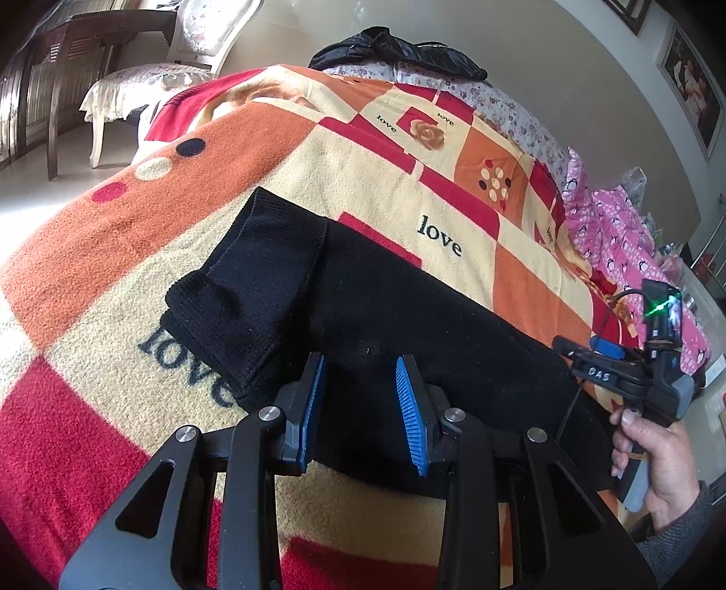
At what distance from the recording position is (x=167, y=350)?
108 millimetres

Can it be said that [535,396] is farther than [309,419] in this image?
Yes

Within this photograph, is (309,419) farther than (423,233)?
No

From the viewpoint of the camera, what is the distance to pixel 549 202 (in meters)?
0.768

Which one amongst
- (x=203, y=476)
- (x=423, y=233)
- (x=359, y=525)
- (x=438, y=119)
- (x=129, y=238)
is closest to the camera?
(x=203, y=476)

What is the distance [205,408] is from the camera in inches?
3.97

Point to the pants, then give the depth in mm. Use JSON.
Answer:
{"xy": [363, 318], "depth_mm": 153}

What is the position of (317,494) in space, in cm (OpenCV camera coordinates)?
(-1.8, 8.5, 9.7)

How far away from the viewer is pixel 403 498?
0.110 meters

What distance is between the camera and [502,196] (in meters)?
0.671

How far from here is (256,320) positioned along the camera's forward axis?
0.385ft

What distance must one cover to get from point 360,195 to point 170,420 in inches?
9.83

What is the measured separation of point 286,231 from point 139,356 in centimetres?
10.9

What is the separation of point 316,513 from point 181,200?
21.6cm

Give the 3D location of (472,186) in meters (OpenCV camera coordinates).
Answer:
(0.280, -0.271, 0.617)

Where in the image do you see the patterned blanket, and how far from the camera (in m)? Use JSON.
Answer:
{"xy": [454, 191], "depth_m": 0.322}

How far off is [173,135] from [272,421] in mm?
495

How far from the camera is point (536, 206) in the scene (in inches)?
29.57

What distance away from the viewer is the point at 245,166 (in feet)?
0.732
